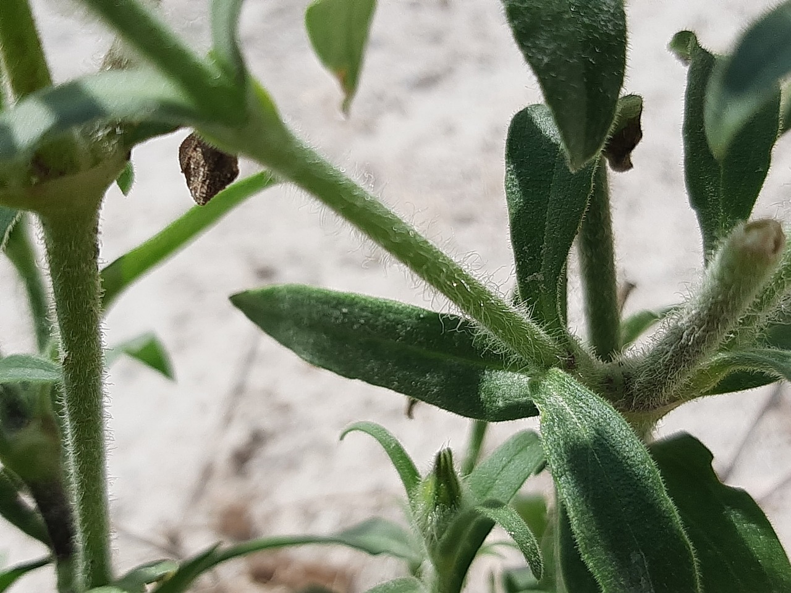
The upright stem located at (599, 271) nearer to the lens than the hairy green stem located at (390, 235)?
no
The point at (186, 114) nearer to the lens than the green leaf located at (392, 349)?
yes
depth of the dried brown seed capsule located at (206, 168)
Looks like 13 cm.
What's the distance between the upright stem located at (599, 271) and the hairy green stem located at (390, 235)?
Somewhere around 3 cm.
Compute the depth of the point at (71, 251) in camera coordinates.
It's about 11 cm away.
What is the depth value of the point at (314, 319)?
Depth: 13 cm.
